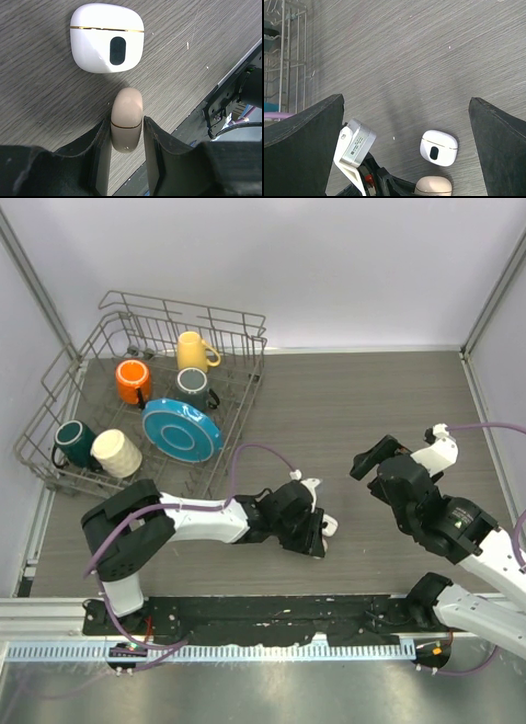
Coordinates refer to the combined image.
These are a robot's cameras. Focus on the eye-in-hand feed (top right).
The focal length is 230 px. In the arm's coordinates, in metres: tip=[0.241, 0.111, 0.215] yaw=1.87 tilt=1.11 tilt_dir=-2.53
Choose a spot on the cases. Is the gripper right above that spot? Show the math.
Cases: pixel (440, 146)
Going straight down, the gripper lands at: (484, 108)
Offset right in the image ≈ -0.054 m
Offset up in the image ≈ -0.052 m
Image right, in the arm's axes = (cos(yaw), sin(yaw)) = (cos(1.87), sin(1.87)) = (-0.295, 0.956)
Image up, in the arm's axes = (-sin(yaw), cos(yaw)) = (-0.956, -0.295)
Move = offset right × image right + offset up × image up = -0.054 × (-0.295, 0.956) + (-0.052) × (-0.956, -0.295) = (0.066, -0.036) m
Target = tip + move = (0.241, 0.111) + (0.066, -0.036) = (0.307, 0.075) m
Length of the move = √(0.066² + (-0.036)²) = 0.075 m
Lined up (within 0.02 m)? 0.075 ≥ 0.02, so no
